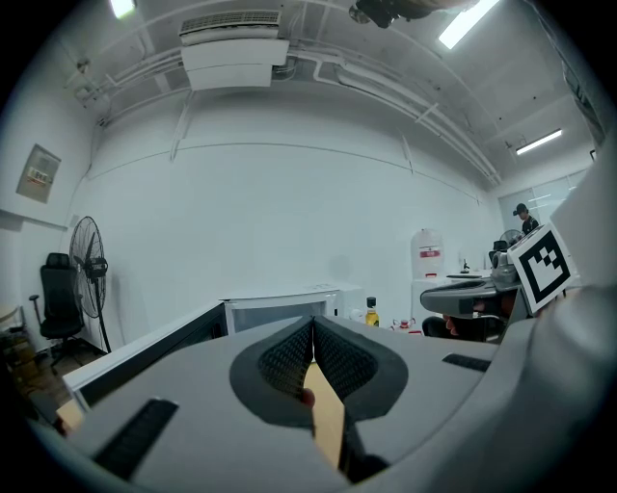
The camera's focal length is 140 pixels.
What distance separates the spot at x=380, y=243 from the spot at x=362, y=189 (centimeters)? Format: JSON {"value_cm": 52.5}
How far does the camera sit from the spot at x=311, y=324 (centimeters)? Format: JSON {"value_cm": 9.9}
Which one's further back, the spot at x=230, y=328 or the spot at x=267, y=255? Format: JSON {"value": "spot at x=267, y=255"}
